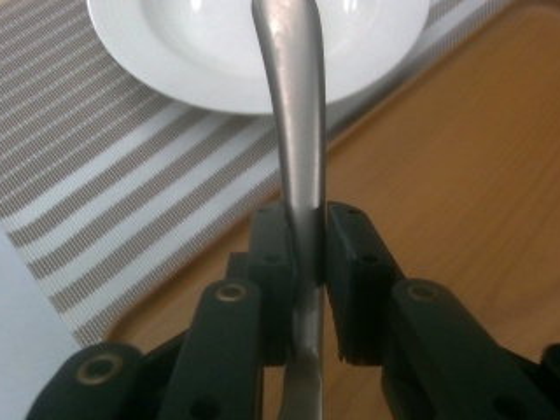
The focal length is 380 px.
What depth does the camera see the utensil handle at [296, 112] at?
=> 97mm, roughly.
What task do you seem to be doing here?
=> I seem to be moving a metal utensil, perhaps to set it at a place setting or pick it up from one.
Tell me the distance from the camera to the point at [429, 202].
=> About 218mm from the camera.
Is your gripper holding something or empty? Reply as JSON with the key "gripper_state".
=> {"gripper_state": "holding something"}
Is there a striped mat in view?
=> Yes, a striped mat is in view.
